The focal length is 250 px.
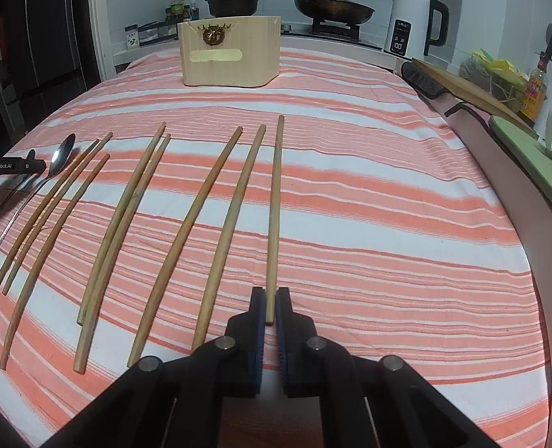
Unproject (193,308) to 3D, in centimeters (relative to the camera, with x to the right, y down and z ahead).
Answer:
(-4.3, 4.4, 12.0)

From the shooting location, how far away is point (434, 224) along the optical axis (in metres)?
0.167

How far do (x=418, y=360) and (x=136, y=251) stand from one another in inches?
7.01

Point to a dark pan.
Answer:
(332, 8)

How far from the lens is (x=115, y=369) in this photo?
0.089 m

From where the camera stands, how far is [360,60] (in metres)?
0.592

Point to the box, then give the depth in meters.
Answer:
(229, 55), 0.324 meters

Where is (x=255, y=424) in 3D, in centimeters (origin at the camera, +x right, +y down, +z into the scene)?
(-0.8, 8.7, 8.1)

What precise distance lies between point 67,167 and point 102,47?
32.69 inches

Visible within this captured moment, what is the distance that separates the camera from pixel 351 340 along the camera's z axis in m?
0.110

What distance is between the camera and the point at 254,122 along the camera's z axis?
262 millimetres

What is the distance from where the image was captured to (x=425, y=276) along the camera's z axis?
135 mm

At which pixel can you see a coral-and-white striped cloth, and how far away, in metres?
(374, 200), 0.182 metres

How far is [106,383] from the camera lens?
0.082 metres

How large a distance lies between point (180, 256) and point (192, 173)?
0.084 m

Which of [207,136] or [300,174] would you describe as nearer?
[300,174]

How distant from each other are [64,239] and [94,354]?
0.103 meters

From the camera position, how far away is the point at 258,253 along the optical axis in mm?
146

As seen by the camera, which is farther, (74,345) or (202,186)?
(202,186)

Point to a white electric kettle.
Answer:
[414, 23]

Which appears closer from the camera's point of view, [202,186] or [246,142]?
[202,186]
